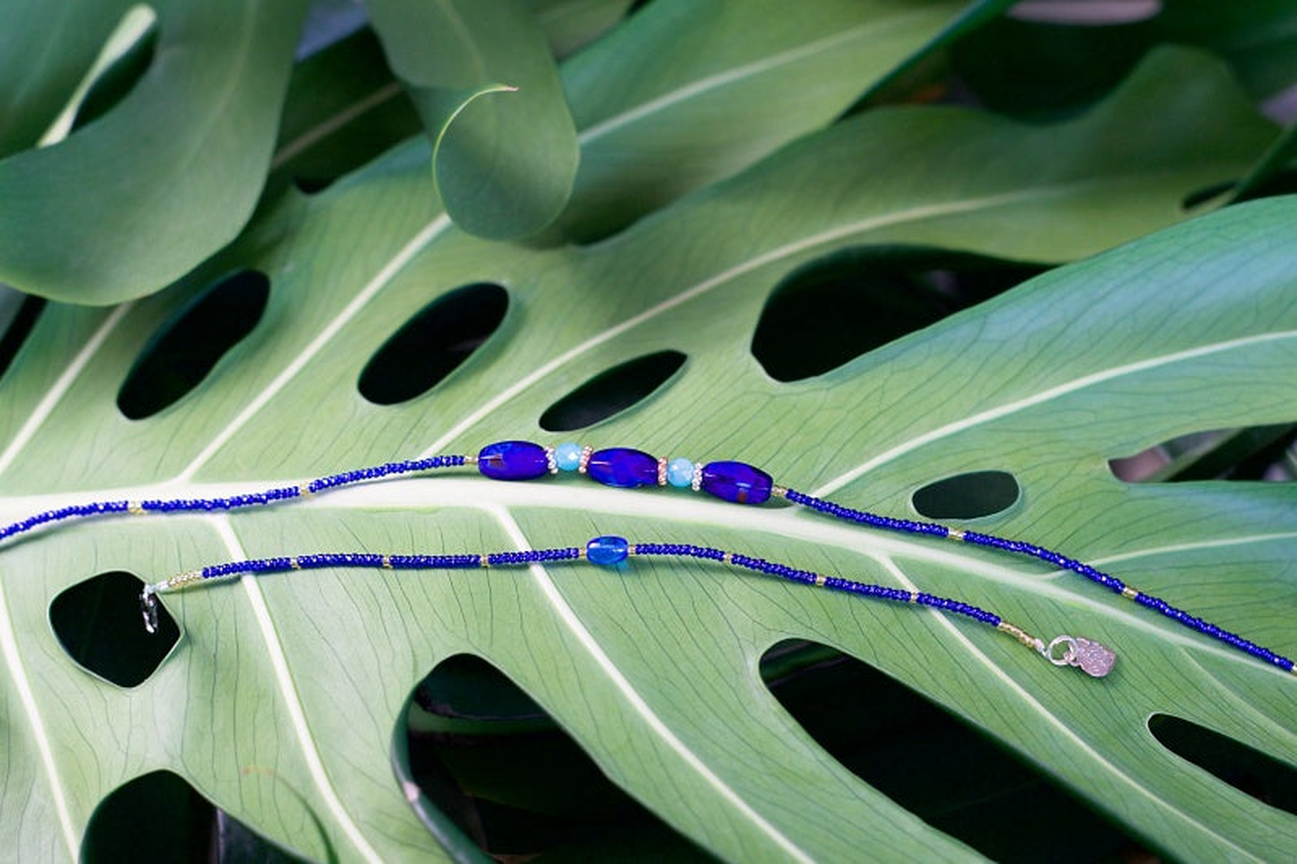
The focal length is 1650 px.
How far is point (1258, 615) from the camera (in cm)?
30.2
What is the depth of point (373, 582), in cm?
31.6
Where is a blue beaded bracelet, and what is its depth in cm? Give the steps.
Location: (618, 551)
Endpoints: (156, 584), (1112, 657)
Apparent size = √((1112 − 156)² + (657 − 584)²) = 959 px
Real size ≈ 18.0 cm
Depth = focal length × real size / apparent size = 1650 × 18.0 / 959 = 31.0 cm
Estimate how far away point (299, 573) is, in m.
0.319
